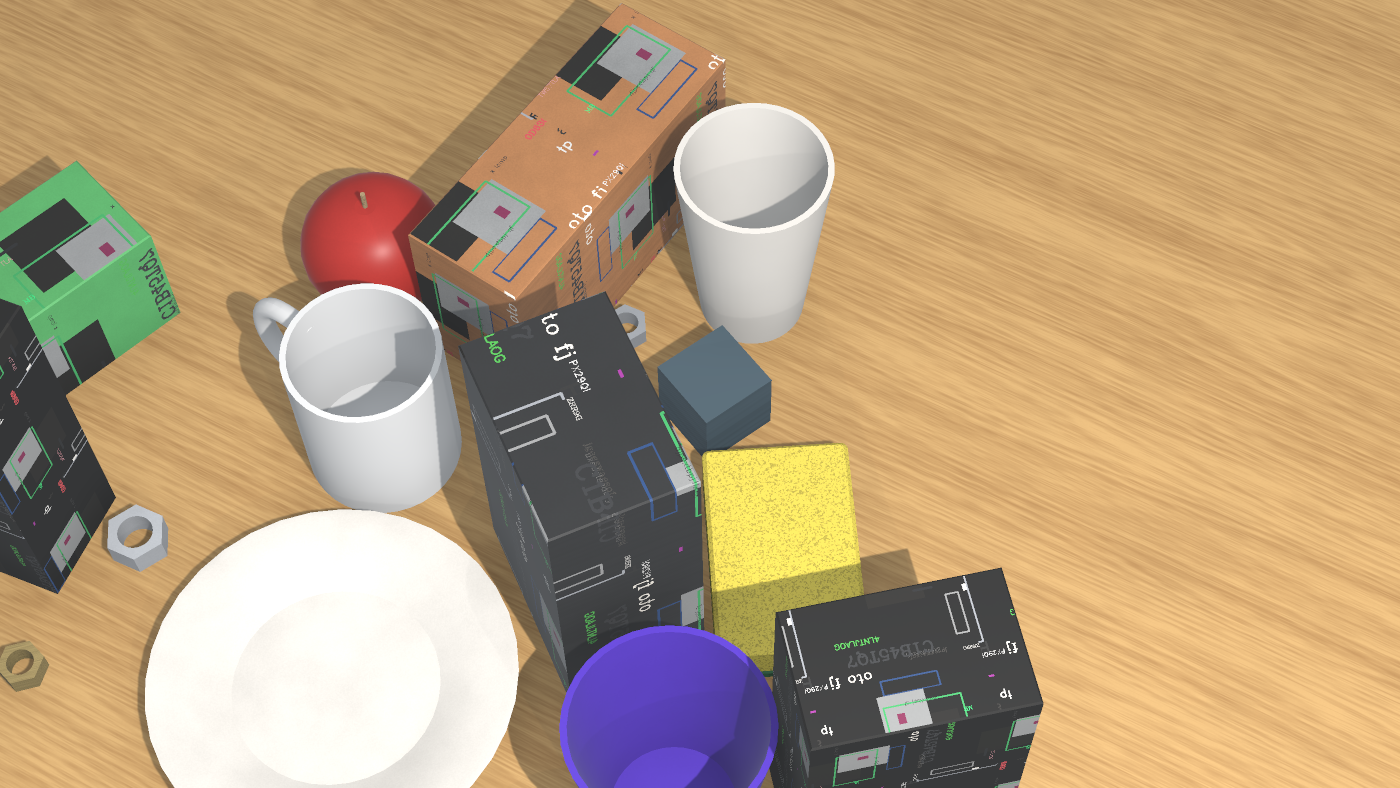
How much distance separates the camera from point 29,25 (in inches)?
49.99

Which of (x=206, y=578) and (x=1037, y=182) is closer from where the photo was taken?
(x=206, y=578)

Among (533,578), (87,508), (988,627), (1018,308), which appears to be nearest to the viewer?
(988,627)

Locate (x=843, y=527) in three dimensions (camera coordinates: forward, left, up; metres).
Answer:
(1.076, -0.067, -0.062)

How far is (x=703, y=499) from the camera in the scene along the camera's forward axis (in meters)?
1.12

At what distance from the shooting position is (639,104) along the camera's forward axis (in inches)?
43.89

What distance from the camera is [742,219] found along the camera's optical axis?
3.798 ft

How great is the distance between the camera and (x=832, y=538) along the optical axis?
3.520 feet

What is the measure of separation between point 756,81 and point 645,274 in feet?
0.45

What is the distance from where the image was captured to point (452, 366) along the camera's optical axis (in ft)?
3.79

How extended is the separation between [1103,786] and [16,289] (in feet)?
1.84

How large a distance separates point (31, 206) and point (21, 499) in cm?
16.9

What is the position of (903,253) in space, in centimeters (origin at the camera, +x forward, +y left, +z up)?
(118.7, -10.5, 7.3)

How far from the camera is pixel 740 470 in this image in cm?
109.2

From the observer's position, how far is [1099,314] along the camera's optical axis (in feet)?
3.83

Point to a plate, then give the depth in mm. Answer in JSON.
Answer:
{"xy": [333, 661], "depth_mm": 1071}

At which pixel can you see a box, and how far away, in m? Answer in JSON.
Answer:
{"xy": [570, 184], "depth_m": 1.091}

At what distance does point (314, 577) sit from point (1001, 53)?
0.47 m

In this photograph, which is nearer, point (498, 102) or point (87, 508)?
point (87, 508)
